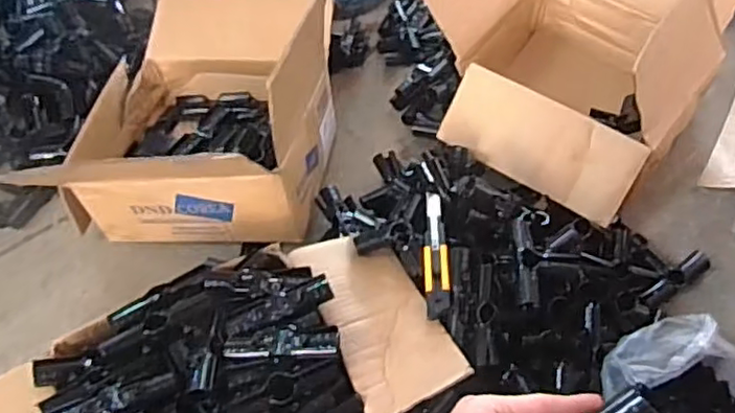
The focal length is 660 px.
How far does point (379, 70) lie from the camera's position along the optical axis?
1.275m

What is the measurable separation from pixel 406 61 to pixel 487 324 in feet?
2.055

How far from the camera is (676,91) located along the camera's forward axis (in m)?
0.978

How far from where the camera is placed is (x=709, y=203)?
1040 mm

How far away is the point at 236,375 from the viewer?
0.757 metres

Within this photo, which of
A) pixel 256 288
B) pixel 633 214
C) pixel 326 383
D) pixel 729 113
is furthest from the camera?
pixel 729 113

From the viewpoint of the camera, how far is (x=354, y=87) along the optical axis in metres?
1.259

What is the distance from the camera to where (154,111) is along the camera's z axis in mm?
1170

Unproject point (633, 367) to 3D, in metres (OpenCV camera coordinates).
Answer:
(0.327, 0.197, 0.765)

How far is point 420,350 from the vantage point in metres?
0.806

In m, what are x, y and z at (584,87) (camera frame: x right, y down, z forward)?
(0.419, -0.225, 1.240)

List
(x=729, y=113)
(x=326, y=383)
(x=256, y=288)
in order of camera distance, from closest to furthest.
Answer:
(x=326, y=383)
(x=256, y=288)
(x=729, y=113)

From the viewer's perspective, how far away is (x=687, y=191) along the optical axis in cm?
105.2

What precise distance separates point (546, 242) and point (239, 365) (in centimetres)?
41.8

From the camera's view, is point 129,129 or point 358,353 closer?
point 358,353

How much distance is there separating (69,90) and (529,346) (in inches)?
34.49

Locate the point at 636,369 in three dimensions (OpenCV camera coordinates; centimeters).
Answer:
(33.0, 19.9, 76.3)

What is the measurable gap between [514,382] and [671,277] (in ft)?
1.058

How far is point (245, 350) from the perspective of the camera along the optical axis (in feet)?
2.524

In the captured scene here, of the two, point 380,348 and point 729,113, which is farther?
point 729,113

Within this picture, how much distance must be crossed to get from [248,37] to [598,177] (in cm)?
67.0

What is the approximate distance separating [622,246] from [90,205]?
30.85 inches
